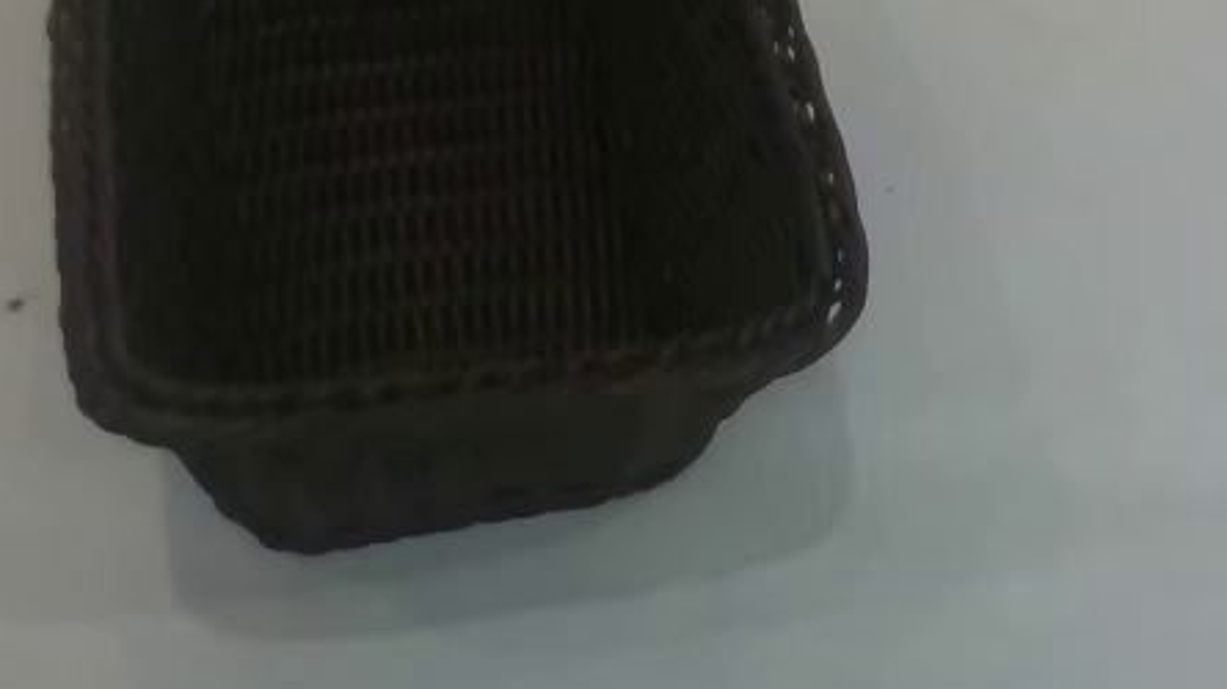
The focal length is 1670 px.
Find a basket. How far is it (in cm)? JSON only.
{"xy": [456, 202], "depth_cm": 53.5}
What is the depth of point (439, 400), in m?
0.38
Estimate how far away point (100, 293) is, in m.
0.38
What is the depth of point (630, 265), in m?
0.53
